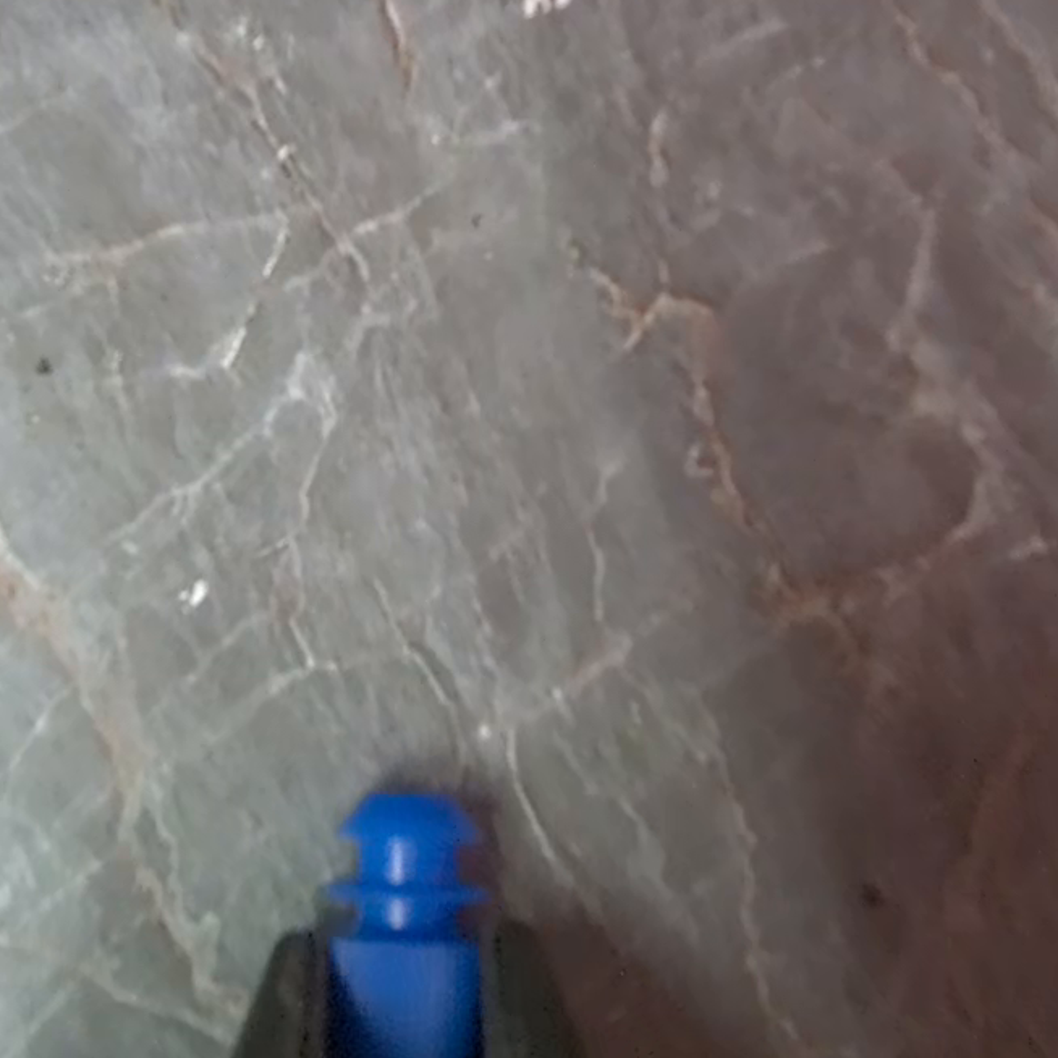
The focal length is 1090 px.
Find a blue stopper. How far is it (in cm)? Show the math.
Location: (406, 955)
Endpoints: (330, 946), (474, 946)
Apparent size = 474 - 330 = 144 px
True size ~ 1.2 cm
Depth = focal length * true size / apparent size = 1090 * 1.2 / 144 = 9.1 cm
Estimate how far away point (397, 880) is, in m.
0.091
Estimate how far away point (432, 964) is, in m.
0.088
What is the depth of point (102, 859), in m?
0.098
